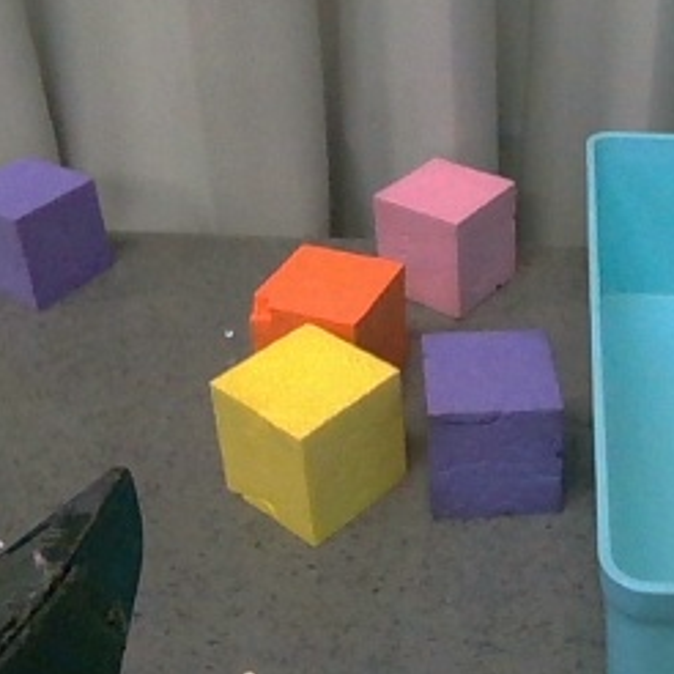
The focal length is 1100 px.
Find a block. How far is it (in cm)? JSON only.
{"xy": [308, 412], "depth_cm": 45.0}
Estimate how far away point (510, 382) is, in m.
0.467
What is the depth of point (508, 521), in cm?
48.1
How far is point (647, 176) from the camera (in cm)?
60.7
